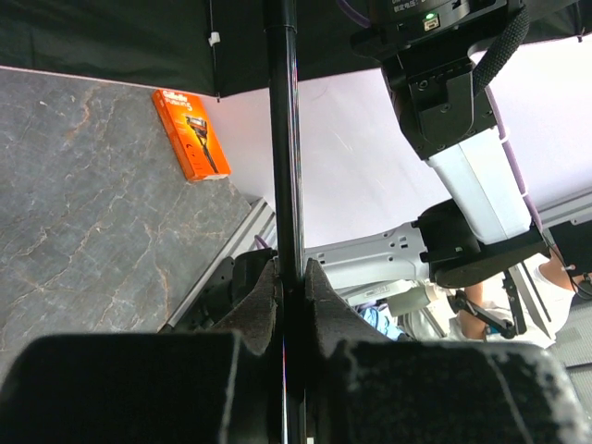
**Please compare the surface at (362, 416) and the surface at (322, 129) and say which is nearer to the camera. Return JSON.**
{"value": "surface at (362, 416)"}

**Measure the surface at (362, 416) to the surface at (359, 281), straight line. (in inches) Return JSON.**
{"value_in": 17.4}

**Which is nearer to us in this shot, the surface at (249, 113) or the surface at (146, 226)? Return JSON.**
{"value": "surface at (146, 226)"}

